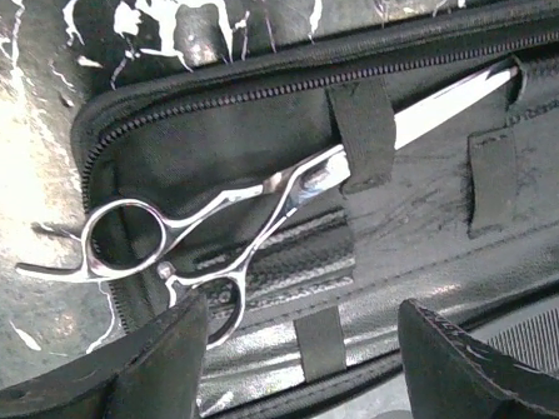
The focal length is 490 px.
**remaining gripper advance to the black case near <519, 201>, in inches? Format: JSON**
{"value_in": 2.2}

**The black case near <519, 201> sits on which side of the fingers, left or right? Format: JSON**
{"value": "right"}

